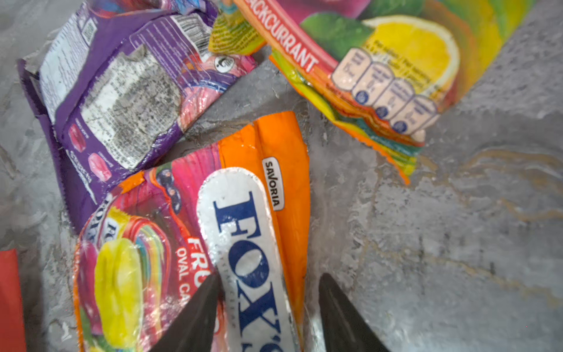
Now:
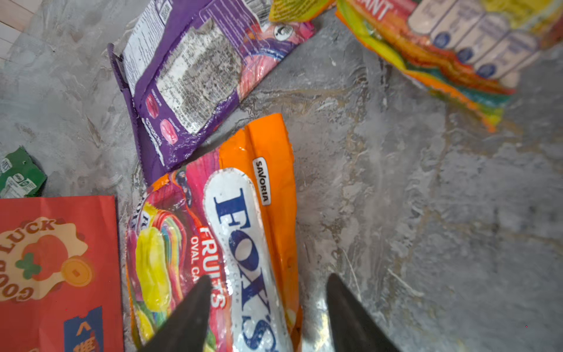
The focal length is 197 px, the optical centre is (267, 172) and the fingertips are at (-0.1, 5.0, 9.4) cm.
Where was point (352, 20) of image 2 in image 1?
[285, 67]
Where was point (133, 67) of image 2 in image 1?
[52, 90]
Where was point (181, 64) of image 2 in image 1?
[110, 92]
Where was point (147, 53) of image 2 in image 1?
[69, 76]
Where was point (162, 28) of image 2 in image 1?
[86, 49]
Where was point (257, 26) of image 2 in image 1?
[196, 56]
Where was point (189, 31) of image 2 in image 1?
[118, 57]
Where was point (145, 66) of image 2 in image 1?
[66, 91]
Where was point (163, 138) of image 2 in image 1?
[93, 174]
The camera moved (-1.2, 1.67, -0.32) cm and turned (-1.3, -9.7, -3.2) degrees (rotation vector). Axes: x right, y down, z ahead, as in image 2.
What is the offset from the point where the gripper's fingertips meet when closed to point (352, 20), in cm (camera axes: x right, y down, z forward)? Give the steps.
Same point in image 1: (285, 67)
Lens distortion: small
Corrected for the turn = (285, 67) rotated by (1.3, 9.7, 3.2) degrees = (326, 60)
Parallax in y = 60 - 20 = 40 px
Pixels from centre = 60 - 172 = -112 px
Depth = (focal length · move down - pixels from centre · move ahead) / parallax = (197 · 1.67 - (-112) · (-0.32)) / 40 = (328.99 - 35.84) / 40 = 293.15 / 40 = 7.3 cm
Right of the camera ≈ 3.2 cm
Down from the camera ≈ -5.3 cm
Offset = (right, down, depth) - fingertips = (3.2, -5.3, 7.3) - (-0.1, 5.0, 9.4) = (3.3, -10.3, -2.1) cm
Between the fingers? no
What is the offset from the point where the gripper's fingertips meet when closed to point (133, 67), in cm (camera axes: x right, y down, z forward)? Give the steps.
Same point in image 1: (52, 90)
Lens distortion: small, but non-square pixels can throw off triangulation
Depth ≈ 16.4 cm
Right of the camera ≈ -11.1 cm
Down from the camera ≈ -8.2 cm
Offset = (right, down, depth) - fingertips = (-11.1, -8.2, 16.4) - (-0.1, 5.0, 9.4) = (-11.0, -13.2, 7.0) cm
Between the fingers? no
